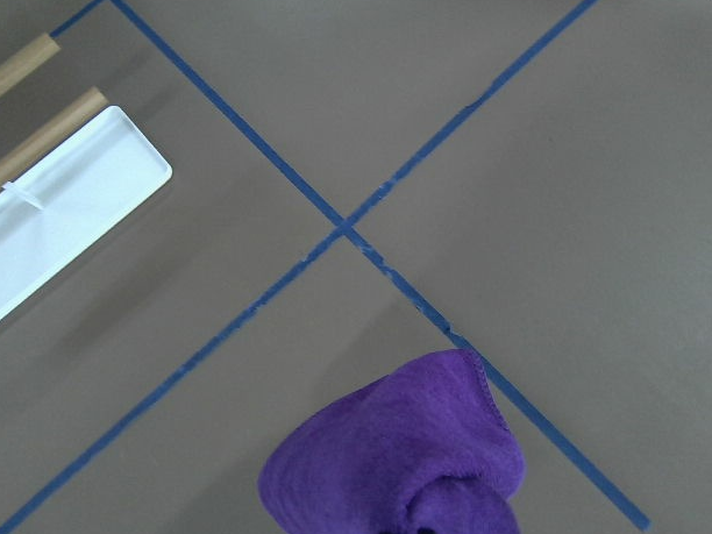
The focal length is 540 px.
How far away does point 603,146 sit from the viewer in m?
0.468

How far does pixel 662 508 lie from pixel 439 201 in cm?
28.8

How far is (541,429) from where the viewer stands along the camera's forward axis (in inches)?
15.93

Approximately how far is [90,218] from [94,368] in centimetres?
14.6

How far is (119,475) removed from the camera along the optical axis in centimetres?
43.8

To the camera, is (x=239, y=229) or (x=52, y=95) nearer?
(x=239, y=229)

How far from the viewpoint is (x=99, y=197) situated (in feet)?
1.717

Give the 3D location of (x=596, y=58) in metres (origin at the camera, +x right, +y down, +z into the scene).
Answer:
(0.222, -0.193, 0.495)

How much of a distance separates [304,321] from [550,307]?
20.3 centimetres

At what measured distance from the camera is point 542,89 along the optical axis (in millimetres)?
493

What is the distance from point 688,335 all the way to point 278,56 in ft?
1.470

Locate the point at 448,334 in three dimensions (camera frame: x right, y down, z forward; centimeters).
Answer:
(7.5, 5.5, 43.7)

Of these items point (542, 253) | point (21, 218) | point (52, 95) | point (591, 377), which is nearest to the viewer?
point (591, 377)

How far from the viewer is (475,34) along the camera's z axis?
0.521m

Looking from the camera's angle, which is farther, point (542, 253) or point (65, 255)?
point (65, 255)

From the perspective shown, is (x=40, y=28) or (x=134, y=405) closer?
(x=134, y=405)

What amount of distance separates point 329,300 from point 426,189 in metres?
0.132

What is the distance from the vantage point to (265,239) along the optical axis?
0.485 m

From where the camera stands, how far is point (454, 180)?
47.8cm

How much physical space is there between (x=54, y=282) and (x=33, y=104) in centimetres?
20.8

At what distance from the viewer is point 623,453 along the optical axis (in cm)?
39.2

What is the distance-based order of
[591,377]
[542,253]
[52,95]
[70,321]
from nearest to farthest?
[591,377]
[542,253]
[70,321]
[52,95]

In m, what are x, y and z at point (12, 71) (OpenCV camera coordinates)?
(-0.264, -0.151, 0.416)
